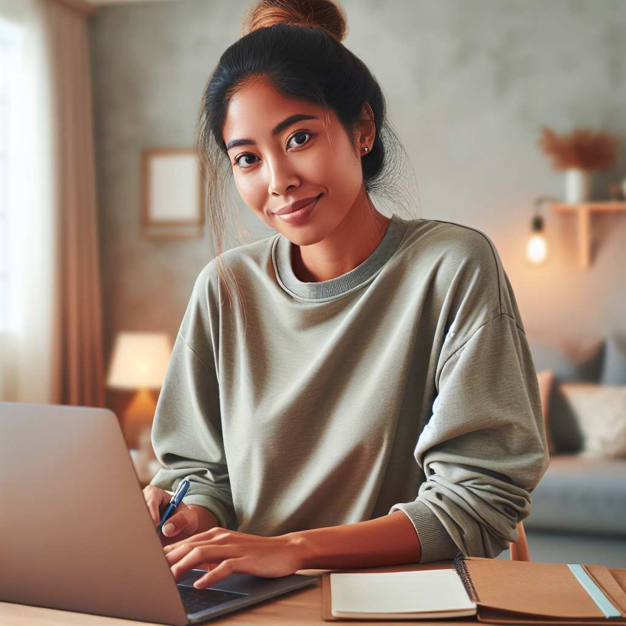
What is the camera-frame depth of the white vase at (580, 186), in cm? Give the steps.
Edge pixels: (578, 168), (578, 203)
True size across the line of sight ~ 17.3 cm
Size in the image = 203 - 168 = 35 px
Focal length ~ 690 px
Distance = focal length * true size / size in the image = 690 * 17.3 / 35 = 341.1 cm
